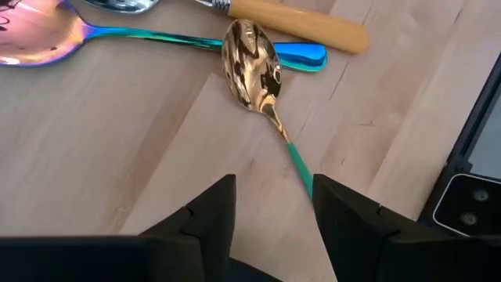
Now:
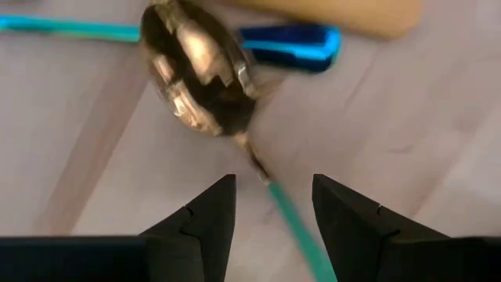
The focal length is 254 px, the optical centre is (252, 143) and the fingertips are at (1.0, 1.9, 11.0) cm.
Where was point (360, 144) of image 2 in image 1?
[341, 119]
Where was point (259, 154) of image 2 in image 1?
[281, 125]
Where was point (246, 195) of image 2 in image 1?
[272, 155]
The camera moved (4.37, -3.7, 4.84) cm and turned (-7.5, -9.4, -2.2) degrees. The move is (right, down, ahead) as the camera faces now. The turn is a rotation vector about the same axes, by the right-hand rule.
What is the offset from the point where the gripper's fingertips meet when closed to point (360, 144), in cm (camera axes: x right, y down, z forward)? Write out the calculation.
Same point in image 1: (341, 119)
Lens distortion: small
Without the rotation = (341, 119) rotated by (7.5, 9.4, 2.2) degrees = (395, 86)
Shift in y = 86 − 144 = -58 px
Pixels from centre = 86 − 143 = -57 px
Depth = (focal length × move down − pixels from centre × move ahead) / shift = (254 × (-3.7) − (-57) × 4.84) / (-58) = (-939.8 − (-275.88)) / (-58) = -663.92 / (-58) = 11.4 cm
Right of the camera = (x − centre x) × depth / focal length = (360 − 252) × 11.4 / 254 = 4.8 cm
Down from the camera = (y − centre y) × depth / focal length = (144 − 143) × 11.4 / 254 = 0.0 cm
From the fingertips = (right, down, depth) − fingertips = (4.8, 0.0, 11.4) − (1.0, 1.9, 11.0) = (3.8, -1.9, 0.4) cm
Between the fingers? maybe
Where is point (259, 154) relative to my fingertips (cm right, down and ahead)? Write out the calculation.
Same point in image 1: (281, 125)
Lens distortion: small
Without the rotation = (281, 125) rotated by (7.5, 9.4, 2.2) degrees = (327, 92)
Shift in x = 327 − 259 = 68 px
Pixels from centre = 327 − 252 = 75 px
Depth = (focal length × move right − pixels from centre × move ahead) / shift = (254 × 4.37 − 75 × 4.84) / 68 = (1109.98 − 363) / 68 = 746.98 / 68 = 11.0 cm
Right of the camera = (x − centre x) × depth / focal length = (259 − 252) × 11.0 / 254 = 0.3 cm
Down from the camera = (y − centre y) × depth / focal length = (154 − 143) × 11.0 / 254 = 0.5 cm
From the fingertips = (right, down, depth) − fingertips = (0.3, 0.5, 11.0) − (1.0, 1.9, 11.0) = (-0.7, -1.4, 0.0) cm
Between the fingers? maybe
